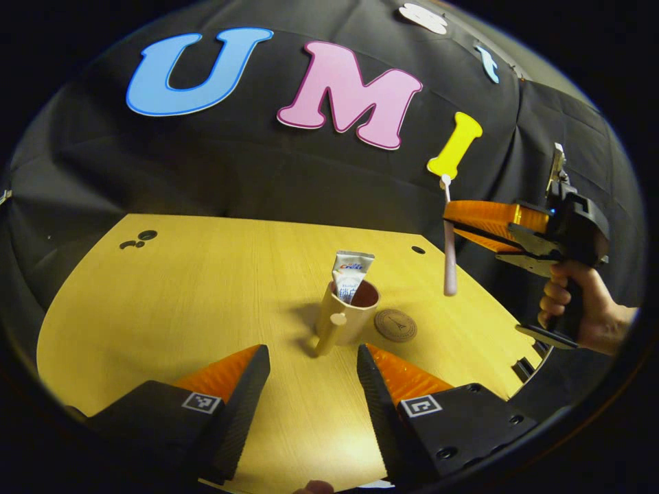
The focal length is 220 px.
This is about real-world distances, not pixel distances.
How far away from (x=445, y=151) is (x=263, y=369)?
0.780 meters

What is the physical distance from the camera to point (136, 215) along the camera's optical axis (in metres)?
0.459

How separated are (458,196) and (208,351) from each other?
91.4cm

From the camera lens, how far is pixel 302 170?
539 millimetres

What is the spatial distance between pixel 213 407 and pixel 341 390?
0.803 ft

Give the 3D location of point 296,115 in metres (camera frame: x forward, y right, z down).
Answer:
(0.425, -0.072, -0.350)

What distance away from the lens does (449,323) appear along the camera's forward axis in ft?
1.372

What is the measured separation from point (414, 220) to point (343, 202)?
0.300m

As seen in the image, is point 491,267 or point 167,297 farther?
point 491,267

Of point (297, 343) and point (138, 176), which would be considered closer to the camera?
point (297, 343)

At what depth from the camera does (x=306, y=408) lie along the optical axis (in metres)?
0.203

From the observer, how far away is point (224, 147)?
43.0 cm

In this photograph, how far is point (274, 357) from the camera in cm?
26.6

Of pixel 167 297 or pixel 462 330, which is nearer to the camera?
pixel 167 297

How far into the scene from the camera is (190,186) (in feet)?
1.545

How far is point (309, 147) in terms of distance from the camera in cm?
49.7

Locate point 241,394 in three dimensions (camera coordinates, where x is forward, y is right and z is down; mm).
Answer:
(78, -41, 81)
